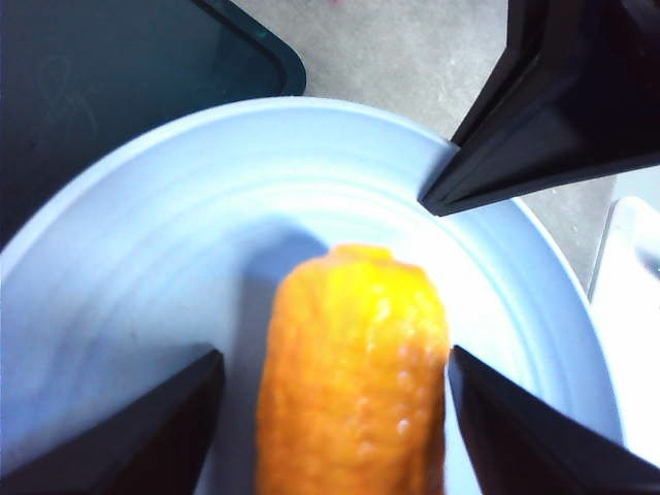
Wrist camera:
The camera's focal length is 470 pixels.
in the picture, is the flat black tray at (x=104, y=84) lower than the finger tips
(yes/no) no
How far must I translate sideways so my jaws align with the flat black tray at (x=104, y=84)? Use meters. left 0.121 meters
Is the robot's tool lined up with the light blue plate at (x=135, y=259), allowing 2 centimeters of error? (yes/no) no
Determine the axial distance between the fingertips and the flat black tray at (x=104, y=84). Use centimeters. 15.1 centimeters
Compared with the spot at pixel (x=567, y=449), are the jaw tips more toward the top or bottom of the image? top
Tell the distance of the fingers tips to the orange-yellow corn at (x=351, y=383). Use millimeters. 23 millimeters
